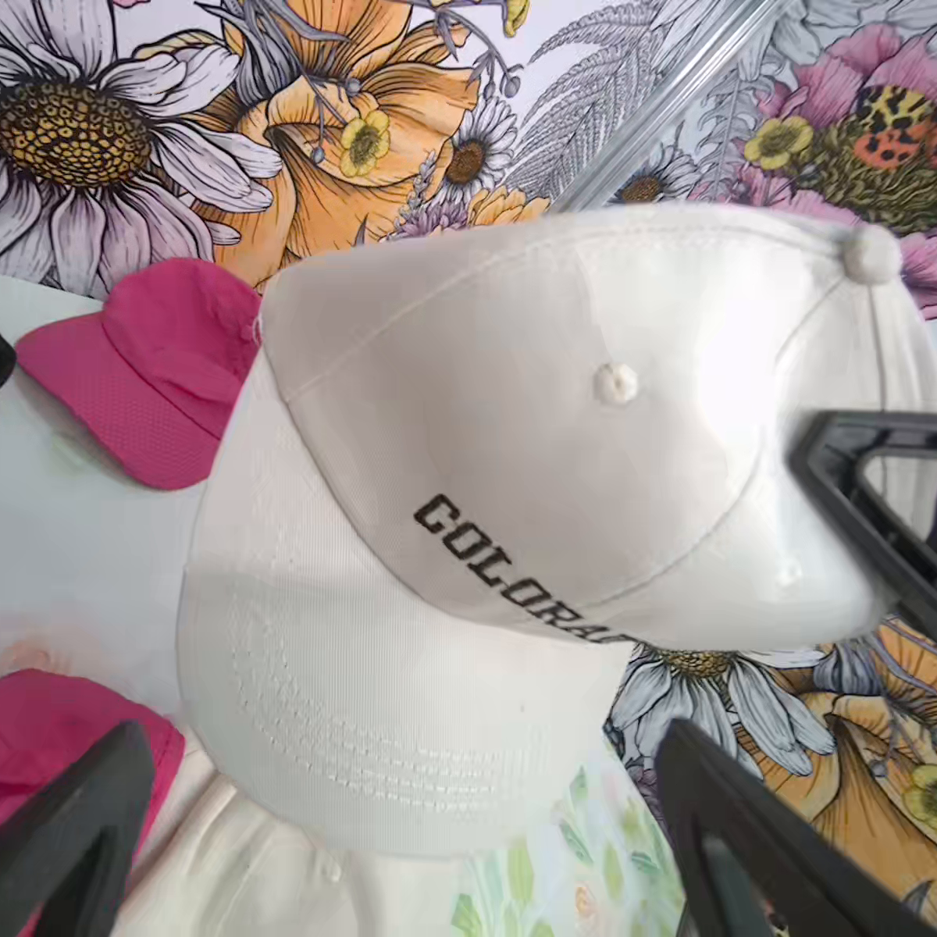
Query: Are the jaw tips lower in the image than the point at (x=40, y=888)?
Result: no
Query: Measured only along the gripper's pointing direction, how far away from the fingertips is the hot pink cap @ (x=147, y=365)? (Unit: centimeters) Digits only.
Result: 35.5
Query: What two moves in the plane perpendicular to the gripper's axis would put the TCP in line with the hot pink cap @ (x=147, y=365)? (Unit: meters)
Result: left by 0.216, down by 0.048
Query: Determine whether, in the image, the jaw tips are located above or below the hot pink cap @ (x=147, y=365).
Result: below
